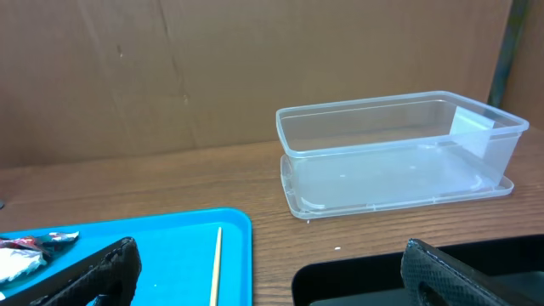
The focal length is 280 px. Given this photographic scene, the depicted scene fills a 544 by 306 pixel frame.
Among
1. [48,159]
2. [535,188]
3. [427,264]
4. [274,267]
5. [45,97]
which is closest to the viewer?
[427,264]

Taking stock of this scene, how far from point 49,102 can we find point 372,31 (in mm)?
678

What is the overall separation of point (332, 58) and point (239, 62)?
187 millimetres

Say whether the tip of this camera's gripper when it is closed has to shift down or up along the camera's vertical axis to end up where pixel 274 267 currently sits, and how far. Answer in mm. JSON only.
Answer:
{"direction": "down", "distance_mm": 97}

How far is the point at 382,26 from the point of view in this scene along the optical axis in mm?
527

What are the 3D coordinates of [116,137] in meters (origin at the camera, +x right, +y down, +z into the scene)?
(-0.346, -0.033, 0.618)

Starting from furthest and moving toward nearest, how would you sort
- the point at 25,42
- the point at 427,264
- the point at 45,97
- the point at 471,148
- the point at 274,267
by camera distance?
1. the point at 45,97
2. the point at 25,42
3. the point at 471,148
4. the point at 274,267
5. the point at 427,264

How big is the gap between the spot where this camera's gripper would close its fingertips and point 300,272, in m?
0.184

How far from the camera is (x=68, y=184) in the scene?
550 mm

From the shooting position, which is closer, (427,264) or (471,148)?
(427,264)

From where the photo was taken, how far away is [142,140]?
0.623m

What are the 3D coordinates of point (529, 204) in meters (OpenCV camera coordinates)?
(0.346, 0.070, 0.363)

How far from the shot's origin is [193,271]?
31.9 centimetres

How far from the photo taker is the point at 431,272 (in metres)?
0.078

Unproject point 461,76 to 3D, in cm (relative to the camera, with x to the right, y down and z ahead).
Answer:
(40.5, -16.1, 57.8)

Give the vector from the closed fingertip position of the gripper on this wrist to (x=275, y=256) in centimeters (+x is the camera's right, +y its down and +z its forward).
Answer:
(0.8, 9.0, 23.5)

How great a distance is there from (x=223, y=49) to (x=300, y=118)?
208 mm

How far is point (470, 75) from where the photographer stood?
1.896 ft

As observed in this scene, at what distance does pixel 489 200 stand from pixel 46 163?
878 mm

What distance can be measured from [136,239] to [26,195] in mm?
319

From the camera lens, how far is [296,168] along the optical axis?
1.142 ft

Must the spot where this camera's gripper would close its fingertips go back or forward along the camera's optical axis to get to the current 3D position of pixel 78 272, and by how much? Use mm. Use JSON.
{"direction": "back", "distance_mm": 27}

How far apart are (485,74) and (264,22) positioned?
478mm

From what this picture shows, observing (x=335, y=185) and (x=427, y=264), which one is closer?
(x=427, y=264)

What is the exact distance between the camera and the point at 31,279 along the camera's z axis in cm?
33.1

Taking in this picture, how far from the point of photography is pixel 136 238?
1.247ft

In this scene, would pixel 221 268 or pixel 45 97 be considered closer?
pixel 221 268
